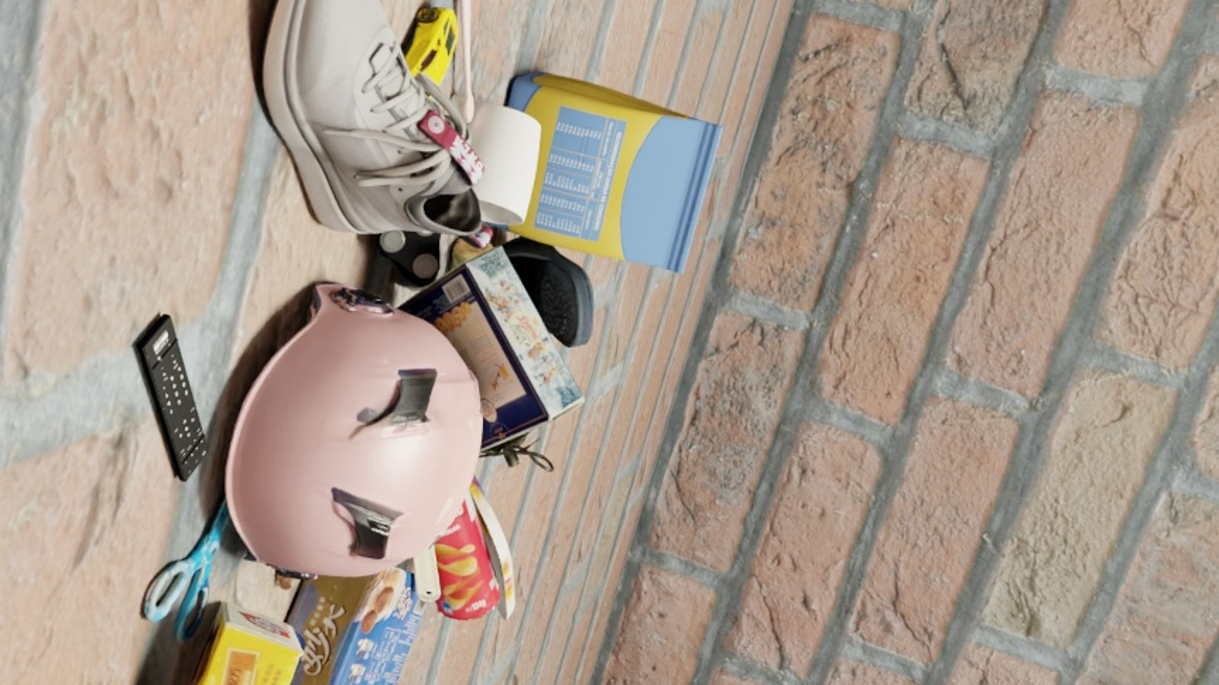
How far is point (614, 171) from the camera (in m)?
1.239
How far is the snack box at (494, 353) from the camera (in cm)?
108.1
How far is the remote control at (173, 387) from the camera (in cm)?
83.7
